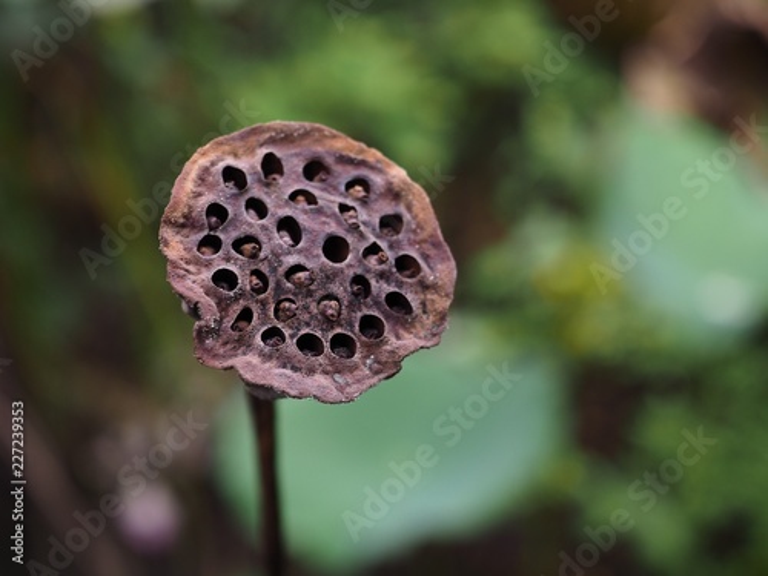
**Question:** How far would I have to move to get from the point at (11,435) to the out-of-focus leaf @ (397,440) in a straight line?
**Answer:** 33 cm

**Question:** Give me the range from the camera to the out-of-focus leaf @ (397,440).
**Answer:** 127 cm

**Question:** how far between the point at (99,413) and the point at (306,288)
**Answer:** 64 cm

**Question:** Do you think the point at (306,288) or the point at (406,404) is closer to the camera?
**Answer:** the point at (306,288)

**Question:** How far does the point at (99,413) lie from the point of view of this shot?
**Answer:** 141 cm

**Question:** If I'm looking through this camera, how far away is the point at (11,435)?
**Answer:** 132 cm

